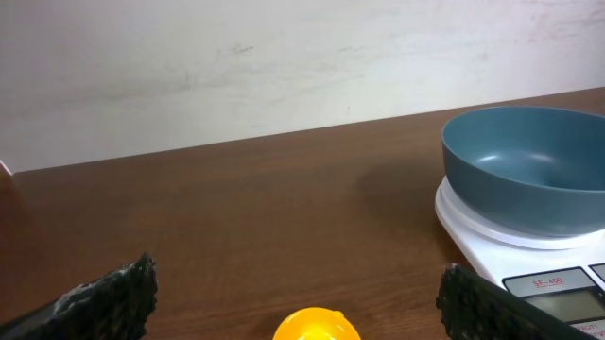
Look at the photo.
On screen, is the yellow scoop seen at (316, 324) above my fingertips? no
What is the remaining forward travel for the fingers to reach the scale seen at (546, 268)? about 0.122 meters
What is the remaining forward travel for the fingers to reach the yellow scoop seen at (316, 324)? about 0.085 meters
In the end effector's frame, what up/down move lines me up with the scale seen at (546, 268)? down 0.113 meters
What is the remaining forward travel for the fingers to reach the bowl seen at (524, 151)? about 0.253 meters
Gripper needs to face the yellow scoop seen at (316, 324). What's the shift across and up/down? right 0.011 meters and down 0.133 meters
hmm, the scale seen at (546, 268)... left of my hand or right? right
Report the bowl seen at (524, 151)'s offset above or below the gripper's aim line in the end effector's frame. down 0.062 meters
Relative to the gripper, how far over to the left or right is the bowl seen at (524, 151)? right 0.254 meters
